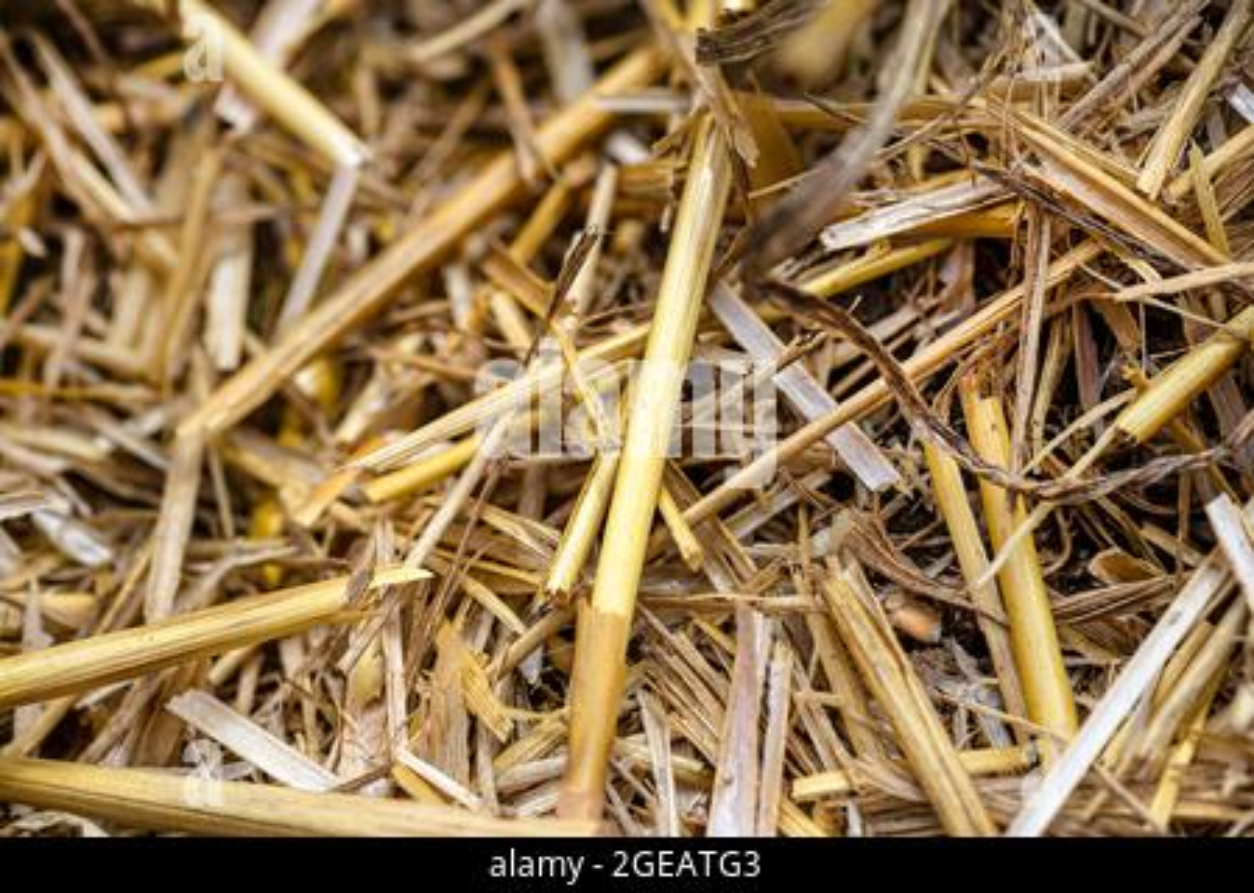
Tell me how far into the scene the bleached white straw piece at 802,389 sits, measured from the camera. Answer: Depth: 17.2 cm.
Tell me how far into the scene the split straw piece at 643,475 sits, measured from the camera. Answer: Depth: 16.7 cm.
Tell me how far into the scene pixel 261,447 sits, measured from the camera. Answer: Depth: 19.4 cm.
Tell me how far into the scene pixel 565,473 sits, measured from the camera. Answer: Depth: 17.9 cm.
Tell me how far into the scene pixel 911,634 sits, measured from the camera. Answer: Depth: 16.7 cm.
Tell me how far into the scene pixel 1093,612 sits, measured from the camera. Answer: Depth: 16.4 cm.
